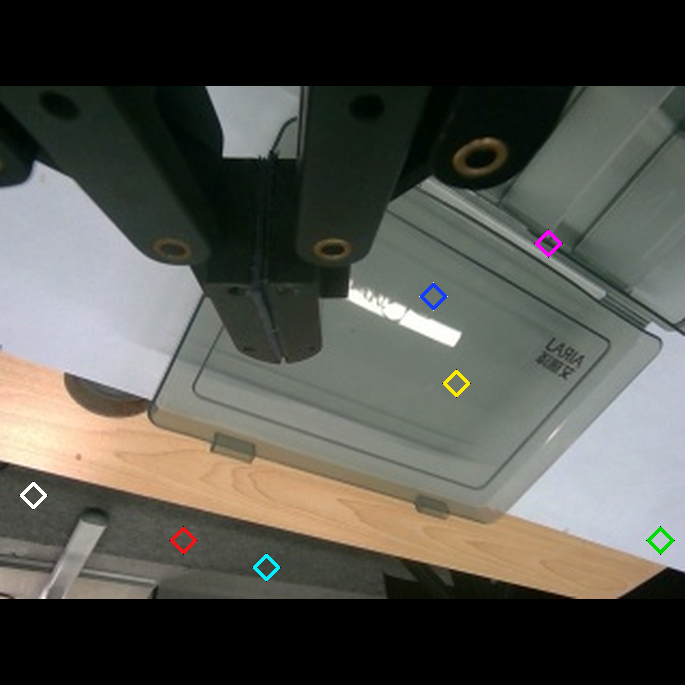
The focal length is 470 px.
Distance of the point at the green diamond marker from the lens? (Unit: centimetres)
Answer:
The estimated depth of the point at the green diamond marker from the camera is 40.2cm.
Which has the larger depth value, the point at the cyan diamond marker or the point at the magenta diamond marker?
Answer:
As for the point at the cyan diamond marker and the point at the magenta diamond marker, the farther away is the point at the cyan diamond marker.
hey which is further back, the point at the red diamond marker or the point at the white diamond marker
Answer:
Given the point at the red diamond marker and the point at the white diamond marker, the farther one from the lens is the point at the red diamond marker.
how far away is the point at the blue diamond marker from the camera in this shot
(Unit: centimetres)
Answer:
In this image, the depth of the point at the blue diamond marker is roughly 22.0cm.
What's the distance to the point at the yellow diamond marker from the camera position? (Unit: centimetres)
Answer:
The point at the yellow diamond marker lies at roughly 25.3cm from the camera.
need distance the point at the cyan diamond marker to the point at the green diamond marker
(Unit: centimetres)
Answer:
The vector from the point at the cyan diamond marker to the point at the green diamond marker has a length of 127.4cm.
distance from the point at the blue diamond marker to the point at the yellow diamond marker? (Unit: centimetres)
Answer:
Taking depth into account, the point at the blue diamond marker and the point at the yellow diamond marker are 5.8cm apart.
